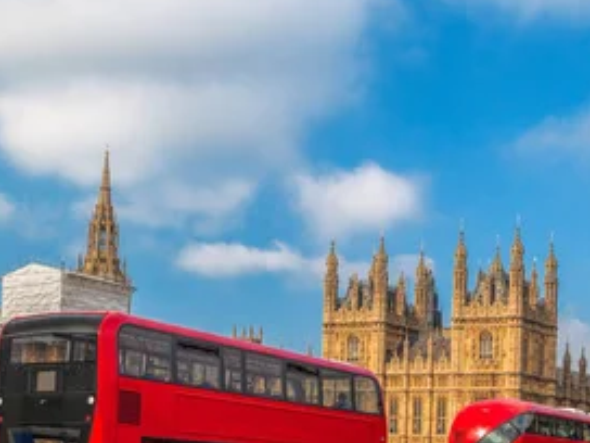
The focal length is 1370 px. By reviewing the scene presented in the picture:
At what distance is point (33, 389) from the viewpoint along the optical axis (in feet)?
71.8

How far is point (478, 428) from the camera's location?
3692 centimetres

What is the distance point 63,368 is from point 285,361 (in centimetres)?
564

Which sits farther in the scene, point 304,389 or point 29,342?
point 304,389

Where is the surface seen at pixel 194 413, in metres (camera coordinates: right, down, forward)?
(-1.71, 3.27, 23.36)

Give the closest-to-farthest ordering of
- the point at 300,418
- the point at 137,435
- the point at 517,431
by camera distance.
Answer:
the point at 137,435 < the point at 300,418 < the point at 517,431

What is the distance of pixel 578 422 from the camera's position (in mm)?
40063

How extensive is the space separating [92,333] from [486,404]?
18.0 meters

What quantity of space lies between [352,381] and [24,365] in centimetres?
861

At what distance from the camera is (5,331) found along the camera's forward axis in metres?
22.6

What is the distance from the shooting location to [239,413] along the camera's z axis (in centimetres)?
2459

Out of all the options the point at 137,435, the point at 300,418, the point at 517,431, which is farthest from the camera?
the point at 517,431

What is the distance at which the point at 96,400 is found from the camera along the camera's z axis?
21.2 meters

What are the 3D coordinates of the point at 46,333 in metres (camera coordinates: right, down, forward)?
(-3.95, 1.78, 21.88)

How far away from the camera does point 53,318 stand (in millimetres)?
21723

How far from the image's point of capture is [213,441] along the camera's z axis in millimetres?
23903

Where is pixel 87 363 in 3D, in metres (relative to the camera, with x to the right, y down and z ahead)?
(-3.22, 2.21, 21.36)

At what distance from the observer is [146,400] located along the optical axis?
22.2 meters

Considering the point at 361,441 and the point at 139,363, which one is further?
the point at 361,441

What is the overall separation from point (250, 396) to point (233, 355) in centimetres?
89

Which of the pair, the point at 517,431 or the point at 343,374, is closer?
the point at 343,374

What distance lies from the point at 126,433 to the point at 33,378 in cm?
175

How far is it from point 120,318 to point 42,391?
5.59 feet
